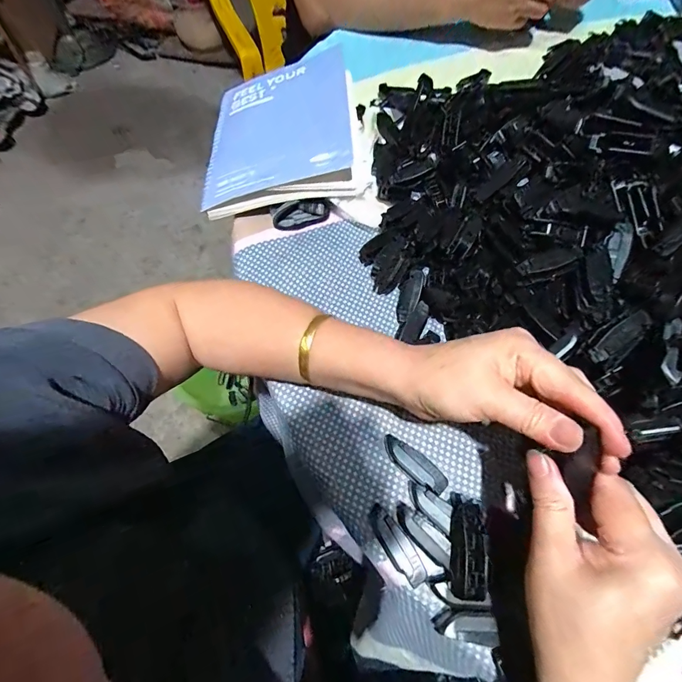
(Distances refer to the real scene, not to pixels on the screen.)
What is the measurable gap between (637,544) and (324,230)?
1.136 ft

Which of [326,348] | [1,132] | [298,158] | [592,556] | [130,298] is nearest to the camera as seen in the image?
[592,556]

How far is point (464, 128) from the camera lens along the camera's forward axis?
39.9 centimetres

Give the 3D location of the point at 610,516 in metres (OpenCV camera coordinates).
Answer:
(0.134, 0.087, 0.188)

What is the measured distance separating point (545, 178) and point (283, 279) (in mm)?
247

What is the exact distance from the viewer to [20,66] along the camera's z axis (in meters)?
1.735

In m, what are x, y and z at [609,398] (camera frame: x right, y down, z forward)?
(0.211, 0.046, 0.298)

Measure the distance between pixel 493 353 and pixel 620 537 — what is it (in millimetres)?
104

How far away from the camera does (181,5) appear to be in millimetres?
2030

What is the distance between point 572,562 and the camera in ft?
0.617

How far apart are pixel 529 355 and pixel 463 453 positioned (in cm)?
12.4

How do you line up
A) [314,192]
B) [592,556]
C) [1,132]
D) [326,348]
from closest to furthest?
[592,556] → [326,348] → [314,192] → [1,132]

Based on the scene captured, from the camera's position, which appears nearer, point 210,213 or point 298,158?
point 210,213

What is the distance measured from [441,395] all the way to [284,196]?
0.273 metres

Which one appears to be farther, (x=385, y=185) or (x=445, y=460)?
(x=385, y=185)

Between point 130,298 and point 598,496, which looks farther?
point 130,298

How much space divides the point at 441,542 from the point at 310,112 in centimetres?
54.9

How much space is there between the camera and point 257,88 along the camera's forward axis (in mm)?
495

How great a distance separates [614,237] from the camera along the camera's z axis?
0.289 m

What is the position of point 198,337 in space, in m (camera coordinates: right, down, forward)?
(-0.113, -0.003, 0.298)

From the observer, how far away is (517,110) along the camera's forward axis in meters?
0.366

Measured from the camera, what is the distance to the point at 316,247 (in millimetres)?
395

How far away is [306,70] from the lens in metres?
0.493
